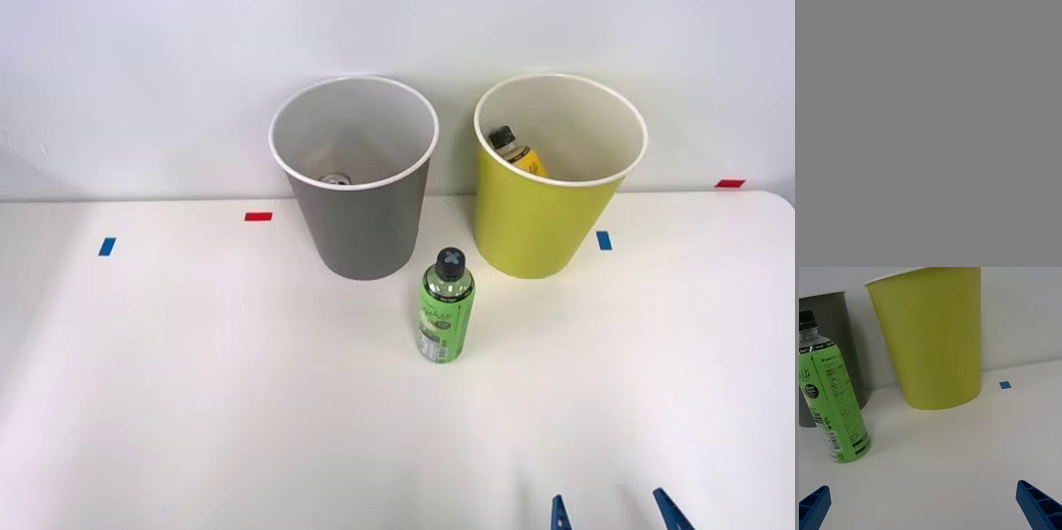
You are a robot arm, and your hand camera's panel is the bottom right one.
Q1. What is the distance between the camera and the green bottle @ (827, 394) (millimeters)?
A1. ~316 mm.

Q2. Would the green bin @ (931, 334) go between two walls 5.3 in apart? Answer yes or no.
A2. No.

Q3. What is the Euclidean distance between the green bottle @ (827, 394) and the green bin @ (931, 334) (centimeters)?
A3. ~18.9 cm.

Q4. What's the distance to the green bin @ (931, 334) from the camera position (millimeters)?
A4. ~401 mm.

